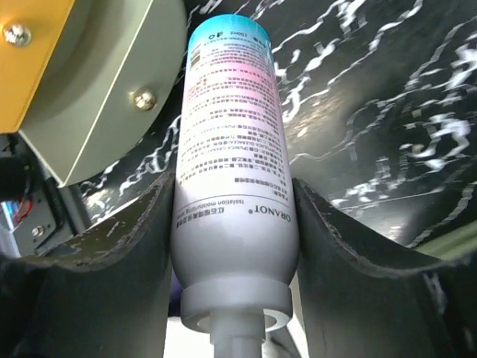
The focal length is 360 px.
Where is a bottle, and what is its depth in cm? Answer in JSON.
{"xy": [235, 155], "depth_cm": 12.3}
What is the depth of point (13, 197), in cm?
49.7
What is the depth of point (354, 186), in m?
0.299
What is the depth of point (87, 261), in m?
0.068
